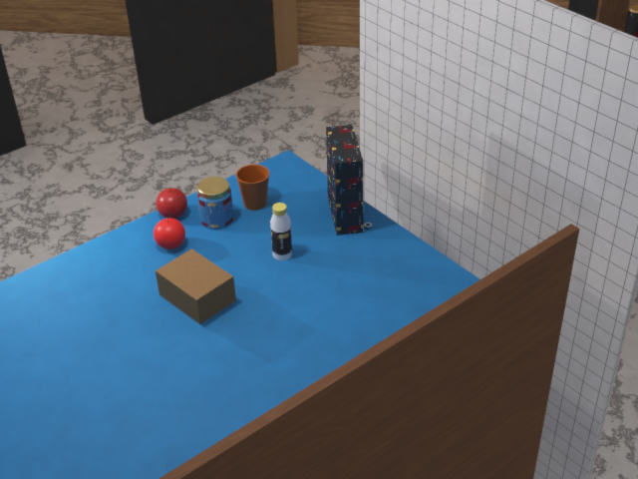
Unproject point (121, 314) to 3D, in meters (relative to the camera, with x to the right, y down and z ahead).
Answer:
(-0.414, 0.158, 1.970)

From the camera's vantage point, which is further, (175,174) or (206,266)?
(175,174)

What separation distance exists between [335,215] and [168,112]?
7.863ft

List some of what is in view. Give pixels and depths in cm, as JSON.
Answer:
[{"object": "box", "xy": [345, 179], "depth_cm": 206.4}, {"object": "bottle", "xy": [281, 233], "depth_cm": 204.7}]

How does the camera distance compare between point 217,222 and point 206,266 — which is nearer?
point 206,266

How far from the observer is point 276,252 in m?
2.09

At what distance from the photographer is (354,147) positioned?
6.831 feet

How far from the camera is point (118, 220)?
377.7cm

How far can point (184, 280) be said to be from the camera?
6.379 ft

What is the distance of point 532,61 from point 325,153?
2165 mm

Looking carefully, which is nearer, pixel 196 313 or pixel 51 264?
pixel 196 313

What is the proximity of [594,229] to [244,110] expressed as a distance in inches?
103.02

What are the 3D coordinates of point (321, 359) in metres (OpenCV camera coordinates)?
(0.005, 0.237, 1.852)

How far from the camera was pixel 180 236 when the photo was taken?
6.912ft

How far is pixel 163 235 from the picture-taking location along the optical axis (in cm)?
209.2

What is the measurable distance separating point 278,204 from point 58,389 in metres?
0.60

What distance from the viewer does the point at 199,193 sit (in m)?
2.14

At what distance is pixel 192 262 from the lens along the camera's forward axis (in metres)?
1.99
